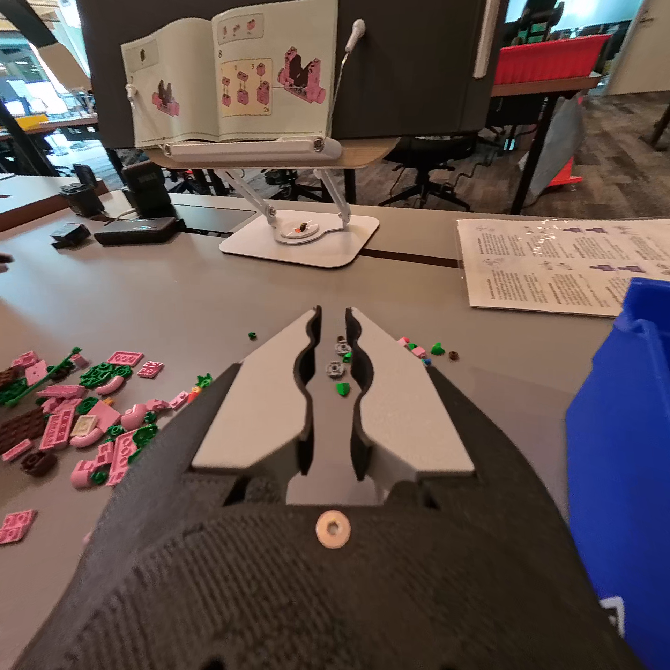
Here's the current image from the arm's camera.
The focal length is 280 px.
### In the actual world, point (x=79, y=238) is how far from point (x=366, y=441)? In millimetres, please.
Approximately 680 mm

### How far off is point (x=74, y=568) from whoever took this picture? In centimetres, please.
Approximately 16.2 cm

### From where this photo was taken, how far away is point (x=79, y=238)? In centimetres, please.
Approximately 51.3 cm

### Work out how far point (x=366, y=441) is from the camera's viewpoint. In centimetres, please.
Approximately 7.1 cm

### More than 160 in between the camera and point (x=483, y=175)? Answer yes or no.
No

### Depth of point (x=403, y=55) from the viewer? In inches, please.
Approximately 9.1 in

